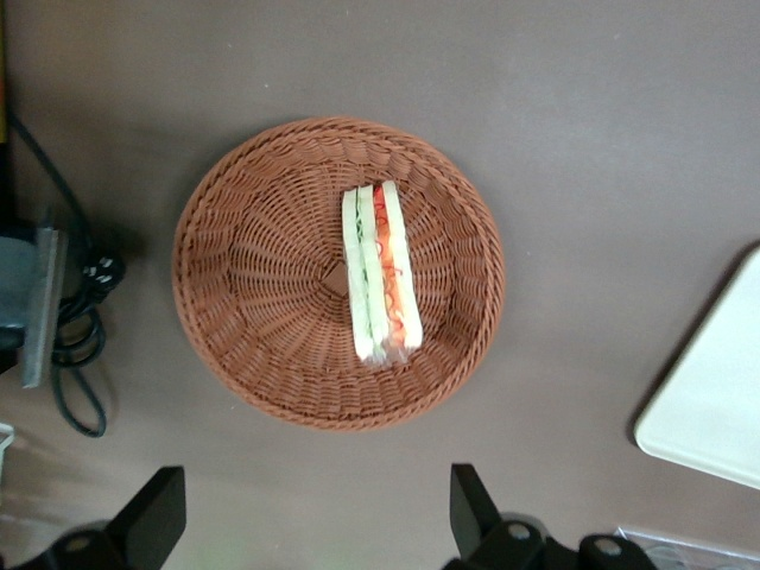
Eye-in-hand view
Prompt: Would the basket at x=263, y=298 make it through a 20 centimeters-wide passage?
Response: no

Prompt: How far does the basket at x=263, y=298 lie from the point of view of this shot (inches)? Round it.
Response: Looks like 18 inches.

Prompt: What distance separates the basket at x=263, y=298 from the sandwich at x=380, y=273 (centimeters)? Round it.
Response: It's about 15 centimeters.

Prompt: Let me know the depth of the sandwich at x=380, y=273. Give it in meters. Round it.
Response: It's 0.36 meters away.

